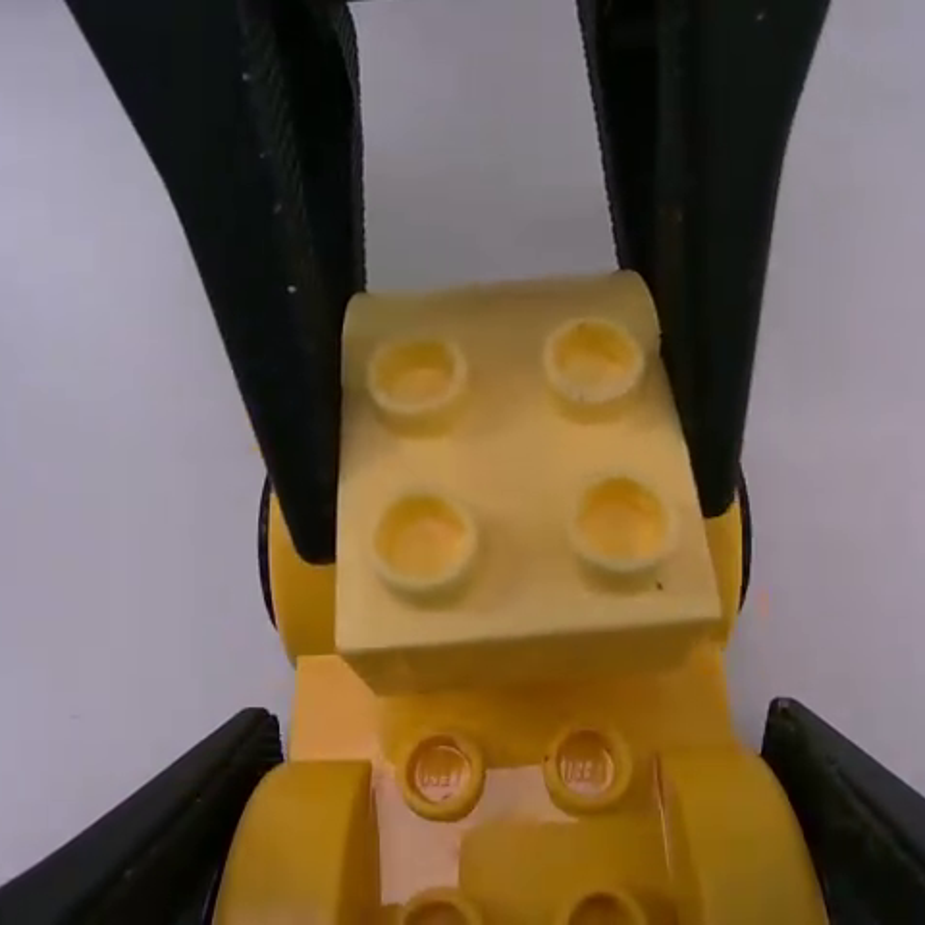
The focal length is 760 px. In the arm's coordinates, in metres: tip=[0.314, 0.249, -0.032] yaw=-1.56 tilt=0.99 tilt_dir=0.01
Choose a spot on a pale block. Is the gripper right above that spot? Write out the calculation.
Pale block: pixel (521, 463)
Where the gripper would land: (518, 748)
Error right in the image ≈ 0.000 m
Error up in the image ≈ 0.020 m
Image right, in the arm's axes = (cos(yaw), sin(yaw)) = (cos(-1.56), sin(-1.56)) = (0.011, -1.000)
Image up, in the arm's axes = (-sin(yaw), cos(yaw)) = (1.000, 0.011)
Move = error right × image right + error up × image up = 0.000 × (0.011, -1.000) + 0.020 × (1.000, 0.011) = (0.020, 0.000) m
Goal = tip + move = (0.314, 0.249) + (0.020, 0.000) = (0.334, 0.249) m
Length of the move = √(0.020² + 0.000²) = 0.02000 m
Lined up (within 0.02 m)? 0.02000 ≥ 0.02, so no
